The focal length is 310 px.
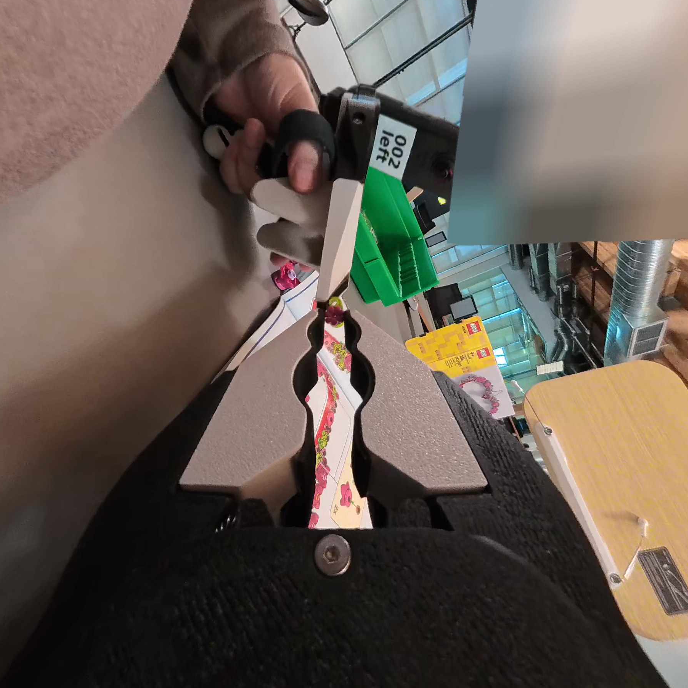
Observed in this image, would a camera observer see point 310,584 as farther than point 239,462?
No

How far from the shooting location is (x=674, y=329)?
4084 mm

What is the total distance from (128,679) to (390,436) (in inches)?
2.22

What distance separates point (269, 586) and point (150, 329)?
111mm

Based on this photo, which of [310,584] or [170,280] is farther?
[170,280]

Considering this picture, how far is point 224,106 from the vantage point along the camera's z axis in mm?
203

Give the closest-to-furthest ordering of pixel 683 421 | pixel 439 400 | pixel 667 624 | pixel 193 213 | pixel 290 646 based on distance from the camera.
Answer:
pixel 290 646
pixel 439 400
pixel 193 213
pixel 667 624
pixel 683 421

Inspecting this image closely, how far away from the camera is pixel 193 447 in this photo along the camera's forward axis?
2.83 inches

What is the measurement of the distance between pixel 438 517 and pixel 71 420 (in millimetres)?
104

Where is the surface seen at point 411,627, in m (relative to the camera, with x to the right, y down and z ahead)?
(0.009, 0.039, 0.044)

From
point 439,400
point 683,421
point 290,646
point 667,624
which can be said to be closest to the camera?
point 290,646

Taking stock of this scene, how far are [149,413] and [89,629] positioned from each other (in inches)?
3.14

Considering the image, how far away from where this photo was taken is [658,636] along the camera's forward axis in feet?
1.349

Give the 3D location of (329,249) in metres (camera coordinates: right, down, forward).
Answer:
(-0.008, -0.047, 0.152)

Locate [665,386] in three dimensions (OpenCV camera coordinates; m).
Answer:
(0.499, 0.065, 0.501)

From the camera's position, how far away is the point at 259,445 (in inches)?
2.85

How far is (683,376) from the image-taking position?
4.515 m

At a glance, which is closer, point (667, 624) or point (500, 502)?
point (500, 502)

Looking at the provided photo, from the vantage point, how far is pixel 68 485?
0.085 metres

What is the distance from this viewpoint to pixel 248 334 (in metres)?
0.181

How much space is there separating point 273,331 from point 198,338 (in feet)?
0.180

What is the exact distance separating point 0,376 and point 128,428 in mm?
36

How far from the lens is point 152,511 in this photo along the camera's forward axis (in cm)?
6.0
